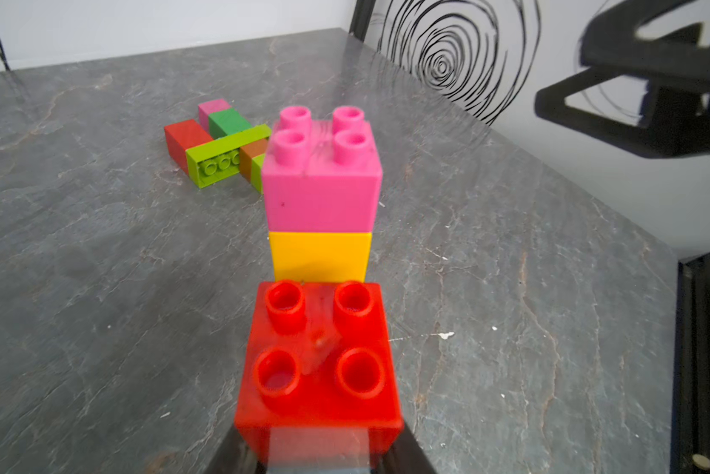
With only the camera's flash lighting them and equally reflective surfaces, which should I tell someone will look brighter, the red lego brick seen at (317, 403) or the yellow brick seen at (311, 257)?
The red lego brick
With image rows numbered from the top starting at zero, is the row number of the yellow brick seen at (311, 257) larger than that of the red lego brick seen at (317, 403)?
No
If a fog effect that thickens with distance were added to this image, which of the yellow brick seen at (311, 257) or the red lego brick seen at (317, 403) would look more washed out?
The yellow brick
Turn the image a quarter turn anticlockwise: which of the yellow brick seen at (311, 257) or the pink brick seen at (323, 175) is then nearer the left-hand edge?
The pink brick
